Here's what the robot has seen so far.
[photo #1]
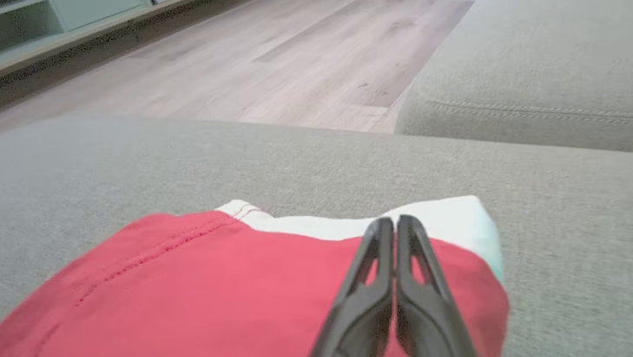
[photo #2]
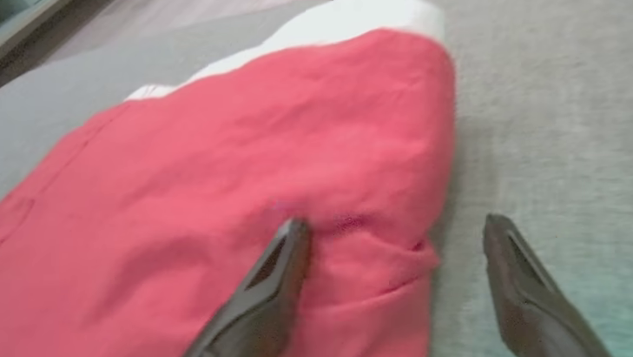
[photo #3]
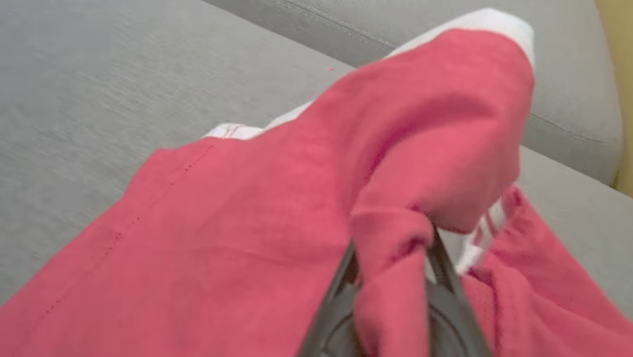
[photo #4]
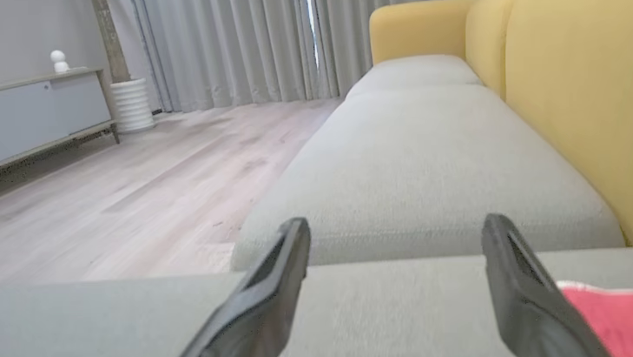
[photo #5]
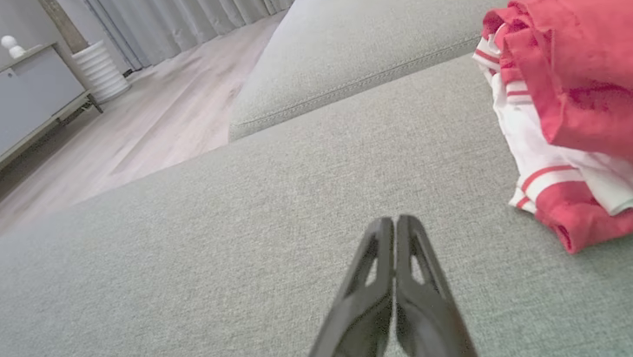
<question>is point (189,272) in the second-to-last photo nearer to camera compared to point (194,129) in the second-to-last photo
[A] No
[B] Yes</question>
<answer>[B]</answer>
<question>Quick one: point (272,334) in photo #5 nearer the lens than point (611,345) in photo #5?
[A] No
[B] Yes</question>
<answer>[A]</answer>
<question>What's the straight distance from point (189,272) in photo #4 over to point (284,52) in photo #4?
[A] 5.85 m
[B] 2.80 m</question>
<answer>[B]</answer>
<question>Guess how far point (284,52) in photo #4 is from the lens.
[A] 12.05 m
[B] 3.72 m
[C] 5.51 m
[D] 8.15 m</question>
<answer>[B]</answer>
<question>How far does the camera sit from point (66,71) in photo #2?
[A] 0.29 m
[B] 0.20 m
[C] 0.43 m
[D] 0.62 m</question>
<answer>[C]</answer>
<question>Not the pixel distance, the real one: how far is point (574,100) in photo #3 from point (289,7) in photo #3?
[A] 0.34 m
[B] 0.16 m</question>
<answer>[A]</answer>
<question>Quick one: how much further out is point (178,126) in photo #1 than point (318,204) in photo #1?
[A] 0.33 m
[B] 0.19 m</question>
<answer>[B]</answer>
